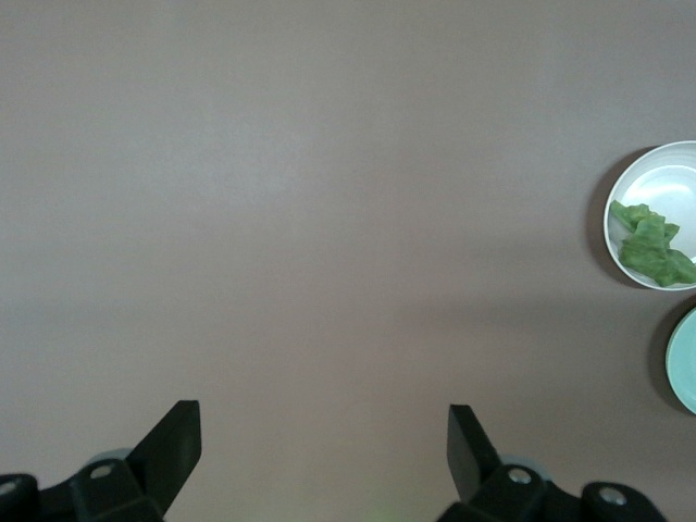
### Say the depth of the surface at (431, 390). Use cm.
I'd say 63.2 centimetres.

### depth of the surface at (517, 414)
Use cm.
It's about 63.1 centimetres away.

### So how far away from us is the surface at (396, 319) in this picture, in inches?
24.4 inches from the camera.

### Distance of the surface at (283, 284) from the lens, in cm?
I'd say 61.9 centimetres.

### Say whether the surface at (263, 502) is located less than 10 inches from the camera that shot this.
no

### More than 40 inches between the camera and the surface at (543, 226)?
no

